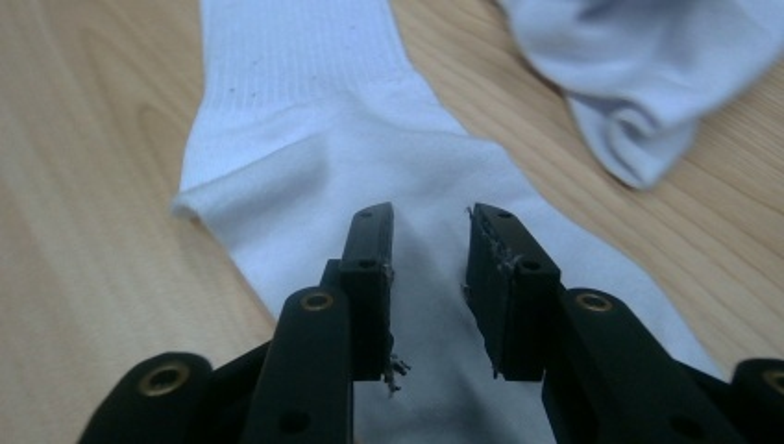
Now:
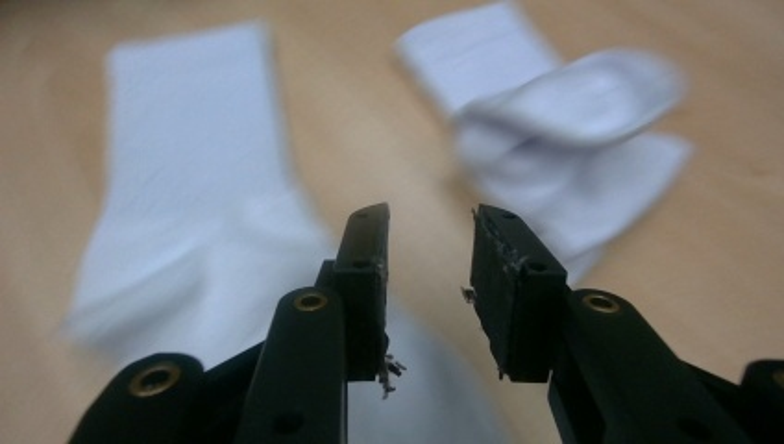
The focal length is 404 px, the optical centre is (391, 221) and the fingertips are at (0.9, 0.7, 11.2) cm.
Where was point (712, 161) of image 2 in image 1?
out of view
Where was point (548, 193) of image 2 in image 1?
[630, 65]
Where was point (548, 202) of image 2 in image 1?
[628, 76]
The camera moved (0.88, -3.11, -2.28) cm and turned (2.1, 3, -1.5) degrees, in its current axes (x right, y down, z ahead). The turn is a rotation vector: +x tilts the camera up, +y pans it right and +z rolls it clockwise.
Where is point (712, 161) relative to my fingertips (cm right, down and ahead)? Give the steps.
Match in image 1: out of view, so can't triangulate
Depth ≈ 18.3 cm
Right of the camera ≈ 14.8 cm
Down from the camera ≈ -2.7 cm
Offset = (right, down, depth) - fingertips = (14.8, -2.7, 18.3) - (0.9, 0.7, 11.2) = (13.9, -3.4, 7.1) cm
If I closed now, would that point be between the fingertips? no
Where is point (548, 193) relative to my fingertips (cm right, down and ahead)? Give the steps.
Match in image 1: (630, 65)
Lens distortion: small
Without the rotation = (630, 65) rotated by (-2.1, -3, 1.5) degrees = (603, 92)
Shift in y = 92 - 193 = -101 px
Pixels from centre = 92 - 221 = -129 px
Depth = (focal length * move down - pixels from centre * move ahead) / shift = (404 * (-3.11) - (-129) * (-2.28)) / (-101) = (-1256.44 - 294.12) / (-101) = -1550.56 / (-101) = 15.4 cm
Right of the camera = (x - centre x) * depth / focal length = (548 - 391) * 15.4 / 404 = 6.0 cm
Down from the camera = (y - centre y) * depth / focal length = (193 - 221) * 15.4 / 404 = -1.1 cm
Offset = (right, down, depth) - fingertips = (6.0, -1.1, 15.4) - (0.9, 0.7, 11.2) = (5.1, -1.8, 4.2) cm
If I closed now, would that point be between the fingertips? no
